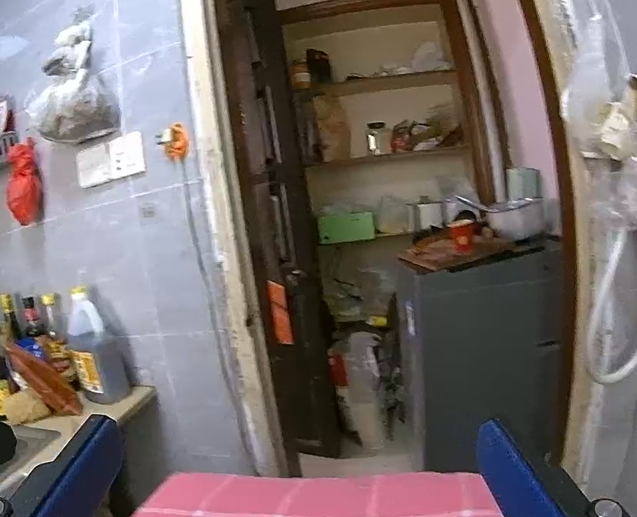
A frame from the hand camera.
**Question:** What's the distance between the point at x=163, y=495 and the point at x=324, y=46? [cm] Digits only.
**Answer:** 209

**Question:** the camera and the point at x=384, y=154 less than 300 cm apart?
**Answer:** yes

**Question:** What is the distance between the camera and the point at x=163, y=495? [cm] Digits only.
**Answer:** 48

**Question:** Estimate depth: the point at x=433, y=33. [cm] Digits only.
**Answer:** 189

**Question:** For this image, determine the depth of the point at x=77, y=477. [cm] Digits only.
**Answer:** 8

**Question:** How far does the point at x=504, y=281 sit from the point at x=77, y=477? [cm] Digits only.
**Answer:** 115

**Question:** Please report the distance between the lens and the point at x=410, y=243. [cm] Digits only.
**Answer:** 203

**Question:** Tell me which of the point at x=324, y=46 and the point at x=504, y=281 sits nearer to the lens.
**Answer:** point at x=504, y=281

